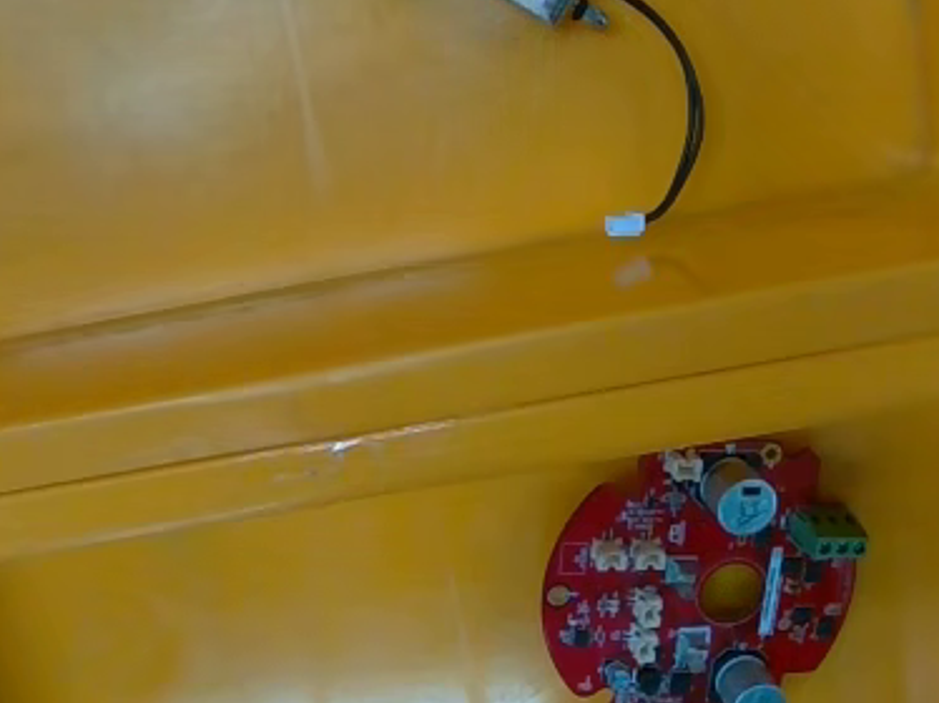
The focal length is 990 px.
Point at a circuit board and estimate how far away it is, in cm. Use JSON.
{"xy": [631, 593], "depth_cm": 27.1}
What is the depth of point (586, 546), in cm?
26.6
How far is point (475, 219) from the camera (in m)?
0.257
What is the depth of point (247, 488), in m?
0.209
